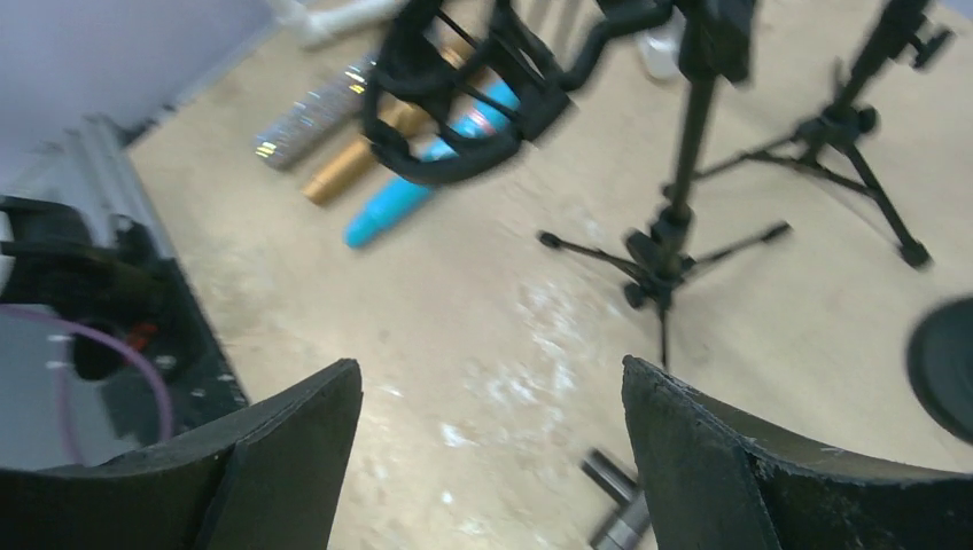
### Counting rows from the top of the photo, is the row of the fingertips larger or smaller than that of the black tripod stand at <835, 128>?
larger

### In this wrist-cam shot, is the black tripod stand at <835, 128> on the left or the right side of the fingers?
right

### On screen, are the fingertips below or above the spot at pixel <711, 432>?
above

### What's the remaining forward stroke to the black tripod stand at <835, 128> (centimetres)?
22.7 cm

